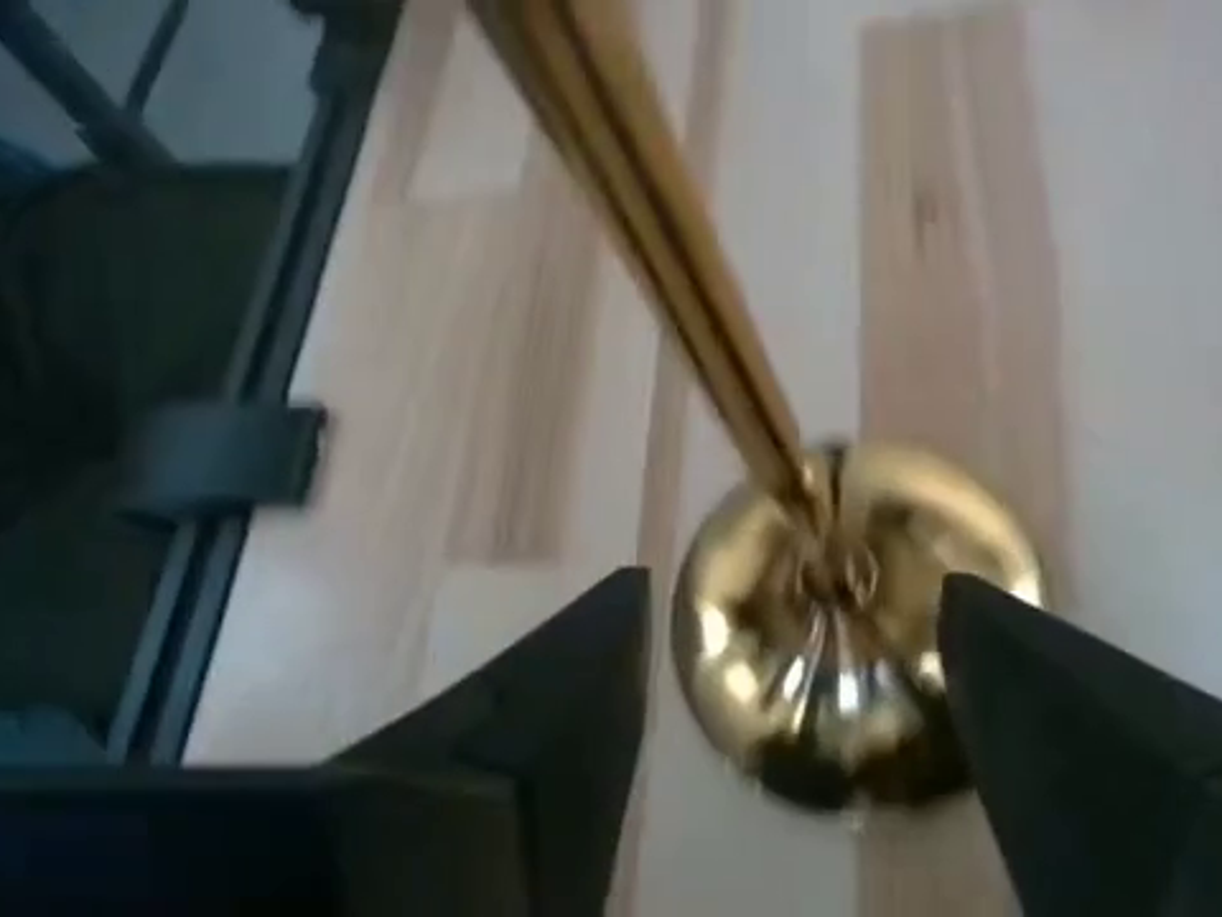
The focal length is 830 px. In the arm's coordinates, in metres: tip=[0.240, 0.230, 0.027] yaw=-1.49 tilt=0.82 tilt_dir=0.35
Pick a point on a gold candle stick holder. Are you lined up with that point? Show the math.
Gold candle stick holder: at (854, 620)
Where the gripper would land if it went straight down: (828, 635)
Offset right in the image ≈ 0.004 m
Offset up in the image ≈ 0.002 m
Image right, in the arm's axes = (cos(yaw), sin(yaw)) = (cos(-1.49), sin(-1.49)) = (0.081, -0.997)
Image up, in the arm's axes = (-sin(yaw), cos(yaw)) = (0.997, 0.081)
Move = offset right × image right + offset up × image up = 0.004 × (0.081, -0.997) + 0.002 × (0.997, 0.081) = (0.002, -0.004) m
New position = tip + move = (0.240, 0.230) + (0.002, -0.004) = (0.242, 0.226) m
Distance to move = √(0.002² + (-0.004)²) = 0.004 m
Lined up (within 0.02 m)? 0.004 < 0.02, so yes
